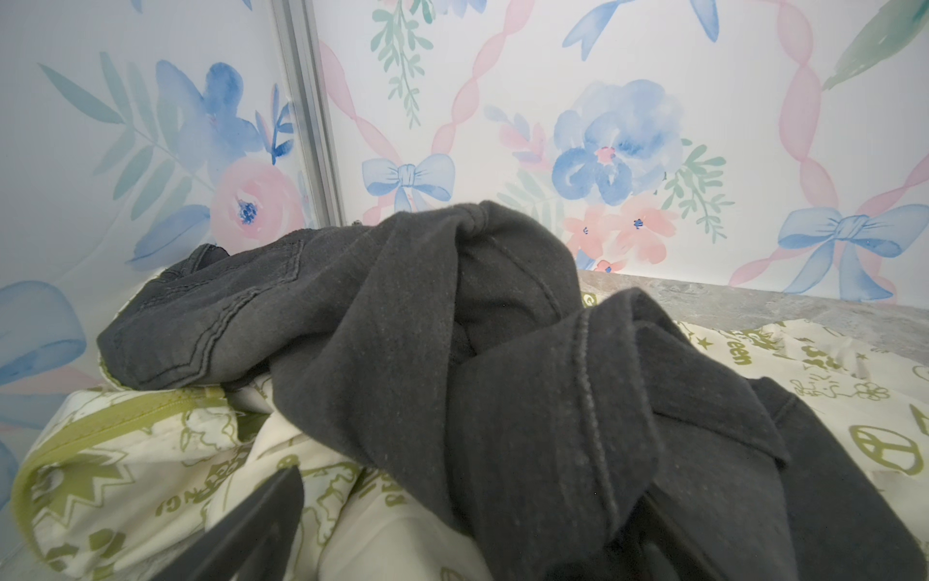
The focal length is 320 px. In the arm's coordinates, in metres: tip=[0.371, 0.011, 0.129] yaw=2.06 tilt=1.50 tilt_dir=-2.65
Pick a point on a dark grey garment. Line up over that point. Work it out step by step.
Dark grey garment: pixel (524, 406)
Spot straight below the gripper: (454, 494)
Error right in the image ~ 0.018 m
Error up in the image ~ 0.005 m
Image right, in the arm's axes = (cos(yaw), sin(yaw)) = (cos(2.06), sin(2.06)) = (-0.470, 0.883)
Image up, in the arm's axes = (-sin(yaw), cos(yaw)) = (-0.883, -0.470)
Move = error right * image right + error up * image up = 0.018 * (-0.470, 0.883) + 0.005 * (-0.883, -0.470) = (-0.013, 0.014) m
Goal = tip + move = (0.371, 0.011) + (-0.013, 0.014) = (0.358, 0.025) m
Length of the move = sqrt((-0.013)**2 + 0.014**2) = 0.019 m
Lined up to begin with (within 0.02 m)? 0.019 < 0.02, so yes
